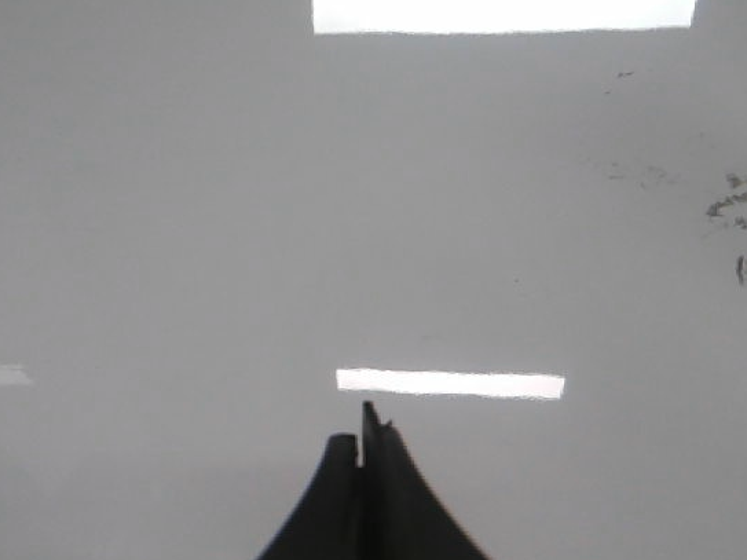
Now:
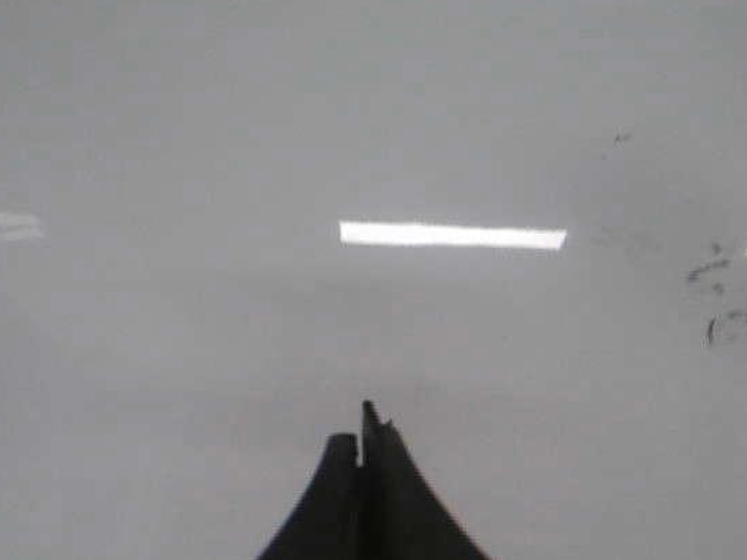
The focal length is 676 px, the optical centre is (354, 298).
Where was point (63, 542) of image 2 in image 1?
[7, 529]
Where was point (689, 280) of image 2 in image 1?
[710, 215]
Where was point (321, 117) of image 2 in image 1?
[317, 64]
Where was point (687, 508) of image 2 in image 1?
[740, 470]
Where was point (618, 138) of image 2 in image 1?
[620, 78]
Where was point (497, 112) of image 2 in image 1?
[495, 56]
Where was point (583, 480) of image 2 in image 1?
[617, 440]
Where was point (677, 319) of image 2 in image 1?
[703, 256]
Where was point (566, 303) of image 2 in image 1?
[580, 242]
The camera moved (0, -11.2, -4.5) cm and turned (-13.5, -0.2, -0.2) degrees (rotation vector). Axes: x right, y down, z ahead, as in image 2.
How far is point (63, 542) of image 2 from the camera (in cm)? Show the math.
Match in image 1: (7, 529)
Lens distortion: small
With the camera's turn undone = (7, 529) rotated by (13.5, 0.2, 0.2) degrees = (27, 360)
Disparity in y = 360 - 542 = -182 px
Pixels from centre = 360 - 298 = 62 px
Depth = (focal length * move down - pixels from centre * move ahead) / disparity = (676 * (-11.2) - 62 * (-4.5)) / (-182) = (-7571.2 - (-279)) / (-182) = -7292.2 / (-182) = 40.1 cm
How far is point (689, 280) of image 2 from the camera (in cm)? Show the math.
Match in image 1: (710, 215)
Lens distortion: small
With the camera's turn undone = (710, 215) rotated by (13.5, 0.2, 0.2) degrees = (735, 46)
Disparity in y = 46 - 280 = -234 px
Pixels from centre = 46 - 298 = -252 px
Depth = (focal length * move down - pixels from centre * move ahead) / disparity = (676 * (-11.2) - (-252) * (-4.5)) / (-234) = (-7571.2 - 1134) / (-234) = -8705.2 / (-234) = 37.2 cm
